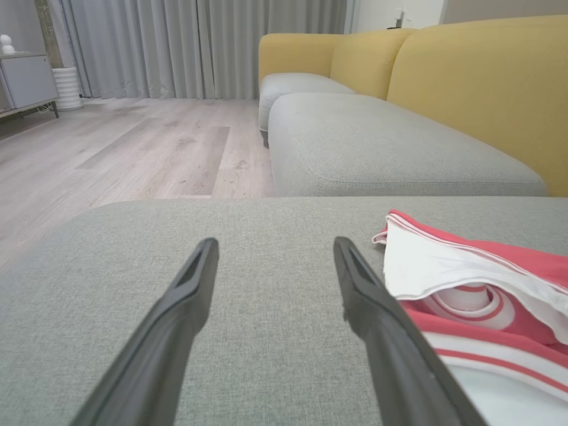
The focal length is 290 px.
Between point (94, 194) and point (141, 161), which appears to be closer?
point (94, 194)

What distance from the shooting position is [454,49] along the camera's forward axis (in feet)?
3.369

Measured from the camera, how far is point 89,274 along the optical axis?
0.253m

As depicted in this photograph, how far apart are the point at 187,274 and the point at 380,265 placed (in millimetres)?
216

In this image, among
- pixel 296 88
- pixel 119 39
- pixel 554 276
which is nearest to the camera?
pixel 554 276

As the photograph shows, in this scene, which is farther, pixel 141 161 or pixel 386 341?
pixel 141 161

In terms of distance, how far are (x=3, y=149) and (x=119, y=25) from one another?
205.4cm

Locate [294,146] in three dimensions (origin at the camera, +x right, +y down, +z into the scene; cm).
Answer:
(2.8, -17.4, 76.6)

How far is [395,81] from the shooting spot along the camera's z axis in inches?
57.34

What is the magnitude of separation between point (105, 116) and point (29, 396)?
281.1cm

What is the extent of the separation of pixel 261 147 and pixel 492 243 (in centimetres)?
166.5

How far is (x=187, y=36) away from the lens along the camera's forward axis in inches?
121.50

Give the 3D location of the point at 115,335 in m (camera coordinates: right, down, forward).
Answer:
(-0.120, 0.087, 0.196)

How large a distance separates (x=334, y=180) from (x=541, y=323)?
1.397 ft

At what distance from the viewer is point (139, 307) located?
0.718 ft

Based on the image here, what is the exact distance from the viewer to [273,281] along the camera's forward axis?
0.243m

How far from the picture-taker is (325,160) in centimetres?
62.8

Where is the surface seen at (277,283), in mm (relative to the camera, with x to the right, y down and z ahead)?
(-6, 59, 242)

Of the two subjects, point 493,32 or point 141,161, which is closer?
point 493,32

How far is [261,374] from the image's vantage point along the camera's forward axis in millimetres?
173

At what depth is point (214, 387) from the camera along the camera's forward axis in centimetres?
16.6

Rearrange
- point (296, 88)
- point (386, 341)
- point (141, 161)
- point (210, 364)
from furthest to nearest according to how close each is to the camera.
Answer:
point (296, 88), point (141, 161), point (210, 364), point (386, 341)

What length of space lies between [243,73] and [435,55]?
8.601 ft
